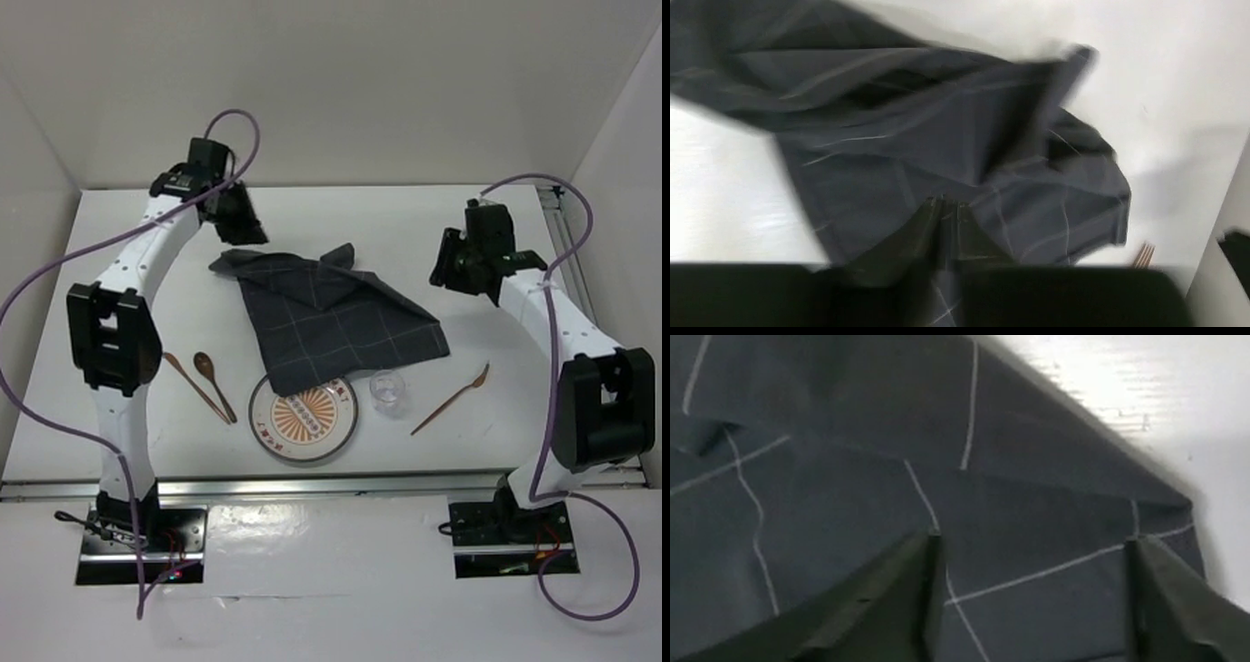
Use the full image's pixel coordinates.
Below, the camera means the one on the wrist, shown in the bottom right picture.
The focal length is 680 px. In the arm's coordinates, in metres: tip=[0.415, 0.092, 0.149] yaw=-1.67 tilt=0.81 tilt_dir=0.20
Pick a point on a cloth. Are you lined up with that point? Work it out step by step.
Cloth: pixel (751, 449)
Going straight down, the gripper lands at: (1136, 480)
Gap right in the picture ≈ -0.183 m
Gap up in the picture ≈ 0.005 m
Picture right, in the arm's axes = (cos(yaw), sin(yaw)) = (cos(-1.67), sin(-1.67)) = (-0.099, -0.995)
Picture up, in the arm's axes = (-sin(yaw), cos(yaw)) = (0.995, -0.099)
Move = gap right * picture right + gap up * picture up = -0.183 * (-0.099, -0.995) + 0.005 * (0.995, -0.099) = (0.023, 0.182) m
Target = tip + move = (0.415, 0.092) + (0.023, 0.182) = (0.438, 0.274) m
Distance to move = sqrt(0.023^2 + 0.182^2) = 0.183 m
Lined up (within 0.02 m)? 0.183 >= 0.02, so no
